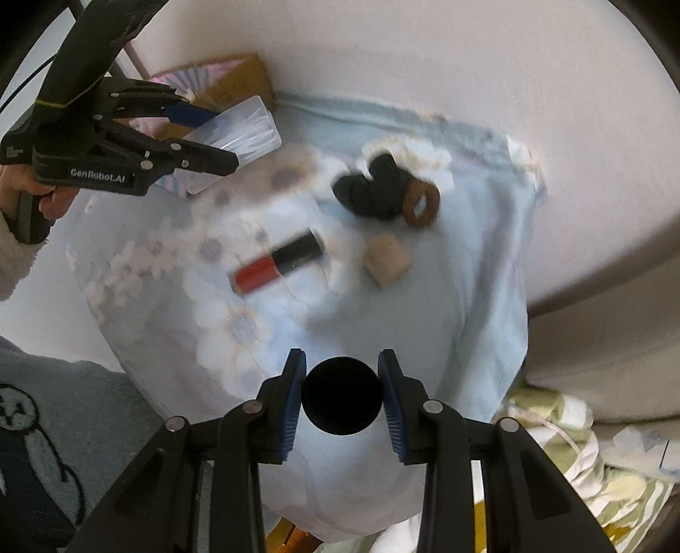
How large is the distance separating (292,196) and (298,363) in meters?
0.19

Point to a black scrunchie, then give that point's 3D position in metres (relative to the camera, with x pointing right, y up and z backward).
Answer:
[374, 189], at (0.033, 0.080, -0.220)

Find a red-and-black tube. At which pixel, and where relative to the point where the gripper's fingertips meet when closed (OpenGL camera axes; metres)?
[279,266], offset (-0.051, 0.049, -0.090)

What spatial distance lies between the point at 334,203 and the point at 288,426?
0.21m

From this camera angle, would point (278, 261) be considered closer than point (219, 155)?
No

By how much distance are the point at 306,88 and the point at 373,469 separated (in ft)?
1.41

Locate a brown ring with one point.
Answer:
(422, 206)

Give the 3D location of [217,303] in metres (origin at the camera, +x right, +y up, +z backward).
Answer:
(-0.113, -0.021, -0.228)

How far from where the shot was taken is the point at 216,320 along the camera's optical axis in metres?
0.22

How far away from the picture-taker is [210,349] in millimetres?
215

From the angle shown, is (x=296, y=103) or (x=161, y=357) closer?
(x=161, y=357)

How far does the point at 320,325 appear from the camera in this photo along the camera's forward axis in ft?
0.69

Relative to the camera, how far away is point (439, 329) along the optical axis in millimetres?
196

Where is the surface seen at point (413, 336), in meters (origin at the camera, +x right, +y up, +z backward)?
(0.060, -0.044, -0.199)

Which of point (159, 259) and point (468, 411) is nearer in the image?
point (468, 411)

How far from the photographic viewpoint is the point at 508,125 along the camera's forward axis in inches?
7.36

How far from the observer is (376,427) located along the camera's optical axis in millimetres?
182

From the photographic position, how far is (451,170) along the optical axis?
9.47 inches

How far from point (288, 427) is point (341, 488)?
0.16 m

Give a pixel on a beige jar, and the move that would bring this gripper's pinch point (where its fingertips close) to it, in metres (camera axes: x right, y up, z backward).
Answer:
[387,262], offset (0.040, 0.052, -0.083)

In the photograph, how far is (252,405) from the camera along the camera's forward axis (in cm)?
7.5
